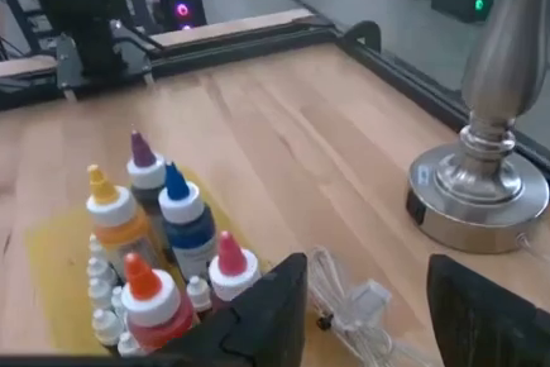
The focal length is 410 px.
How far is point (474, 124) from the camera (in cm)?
34.9
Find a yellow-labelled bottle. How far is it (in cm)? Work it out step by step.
Location: (122, 229)
Endpoints: (95, 233), (141, 209)
Size in pixels = √((141 - 95)² + (233 - 209)²) = 52 px
Physical size ≈ 3.4 cm
Distance = focal length · physical size / size in pixels = 410 · 3.4 / 52 = 26.8 cm
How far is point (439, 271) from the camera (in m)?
0.10
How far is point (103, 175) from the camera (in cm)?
26.9
